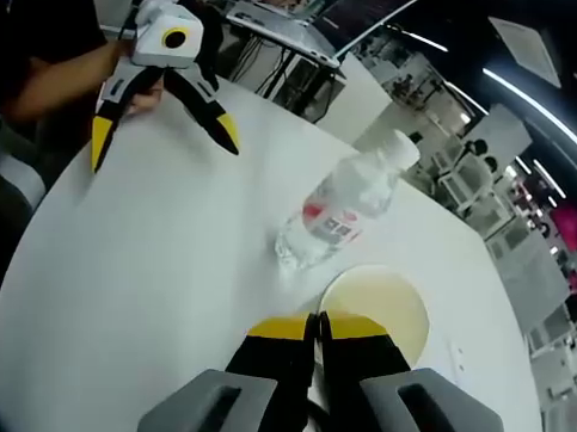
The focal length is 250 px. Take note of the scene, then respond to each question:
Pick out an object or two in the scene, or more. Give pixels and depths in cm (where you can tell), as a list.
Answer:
- water bottle [341,201]
- paper cup [378,309]: 13.0 cm

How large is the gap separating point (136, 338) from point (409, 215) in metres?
0.557

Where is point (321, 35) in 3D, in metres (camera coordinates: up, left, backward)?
(0.466, -0.075, -0.531)

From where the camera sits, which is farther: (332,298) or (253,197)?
(253,197)

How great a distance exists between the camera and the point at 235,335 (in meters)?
0.201

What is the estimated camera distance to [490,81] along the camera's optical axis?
3.197 metres

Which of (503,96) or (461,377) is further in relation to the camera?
(503,96)

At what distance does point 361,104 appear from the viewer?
5.862 ft

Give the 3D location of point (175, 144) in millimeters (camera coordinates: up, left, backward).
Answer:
(87, 147, -292)

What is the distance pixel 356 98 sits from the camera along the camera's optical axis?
5.782 feet

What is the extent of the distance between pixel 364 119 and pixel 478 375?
192.8 cm

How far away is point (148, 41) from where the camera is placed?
180 millimetres

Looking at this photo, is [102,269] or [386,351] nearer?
[386,351]

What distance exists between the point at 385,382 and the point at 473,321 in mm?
561

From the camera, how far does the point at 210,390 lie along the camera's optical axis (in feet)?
0.180

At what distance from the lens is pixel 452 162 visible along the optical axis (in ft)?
8.653

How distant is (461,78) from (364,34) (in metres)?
5.001

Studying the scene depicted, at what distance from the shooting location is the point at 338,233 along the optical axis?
21.8 cm
